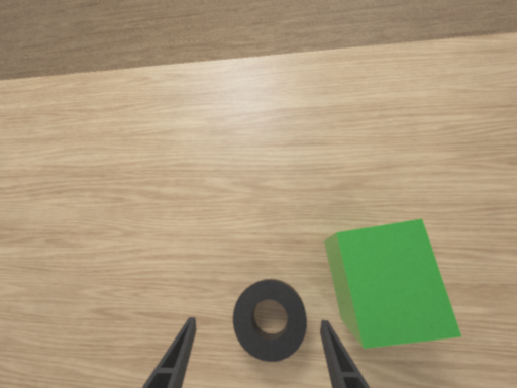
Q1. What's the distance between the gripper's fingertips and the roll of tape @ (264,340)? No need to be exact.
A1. around 4 inches

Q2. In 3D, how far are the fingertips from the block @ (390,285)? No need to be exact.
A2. around 3 inches

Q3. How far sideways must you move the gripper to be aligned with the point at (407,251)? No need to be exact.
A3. 4 inches right

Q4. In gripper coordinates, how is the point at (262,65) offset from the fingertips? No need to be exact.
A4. 0 inches right; 6 inches up; 10 inches forward

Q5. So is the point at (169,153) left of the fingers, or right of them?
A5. left

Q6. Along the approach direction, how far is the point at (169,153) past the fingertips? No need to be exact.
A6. around 7 inches

